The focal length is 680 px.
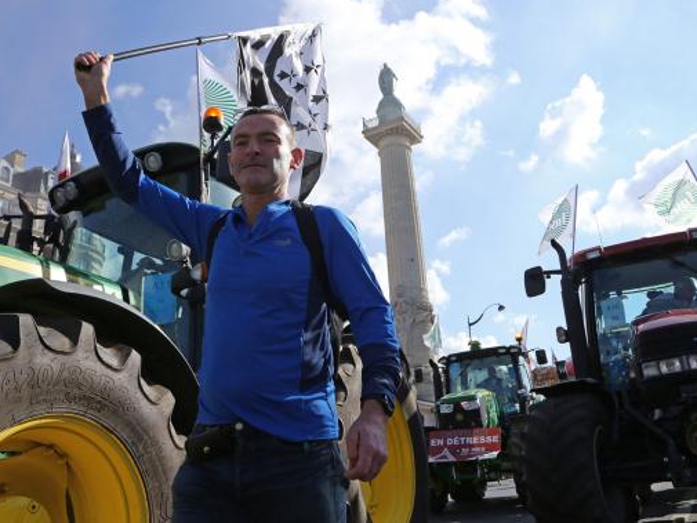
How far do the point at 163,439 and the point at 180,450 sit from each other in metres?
0.10

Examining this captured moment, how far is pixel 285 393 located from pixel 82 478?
59.3 inches

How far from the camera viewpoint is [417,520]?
4062 mm

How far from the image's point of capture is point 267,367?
1.58m

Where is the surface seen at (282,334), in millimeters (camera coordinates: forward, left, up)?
(1615, 159, -175)

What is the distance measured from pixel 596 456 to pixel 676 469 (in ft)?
1.57

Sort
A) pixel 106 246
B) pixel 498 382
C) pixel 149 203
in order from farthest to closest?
pixel 498 382, pixel 106 246, pixel 149 203

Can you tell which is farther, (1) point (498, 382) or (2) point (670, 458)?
(1) point (498, 382)

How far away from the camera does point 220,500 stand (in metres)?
1.56

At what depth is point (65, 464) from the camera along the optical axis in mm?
2618

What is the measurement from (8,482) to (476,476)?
23.9ft

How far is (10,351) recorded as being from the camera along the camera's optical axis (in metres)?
2.31

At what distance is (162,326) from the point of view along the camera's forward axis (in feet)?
13.1

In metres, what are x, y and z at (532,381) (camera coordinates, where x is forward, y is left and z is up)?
(12.38, -3.36, -2.20)

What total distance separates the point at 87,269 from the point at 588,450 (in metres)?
3.34

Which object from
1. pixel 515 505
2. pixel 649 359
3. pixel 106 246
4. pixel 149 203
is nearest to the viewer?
pixel 149 203

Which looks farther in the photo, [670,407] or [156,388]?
[670,407]

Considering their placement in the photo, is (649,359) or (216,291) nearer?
(216,291)

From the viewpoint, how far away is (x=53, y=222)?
4.13m

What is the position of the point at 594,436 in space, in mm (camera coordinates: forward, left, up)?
(4490, -1632, -1165)

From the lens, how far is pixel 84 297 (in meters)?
2.86

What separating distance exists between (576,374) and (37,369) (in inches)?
182

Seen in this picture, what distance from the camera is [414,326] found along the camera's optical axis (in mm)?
42403
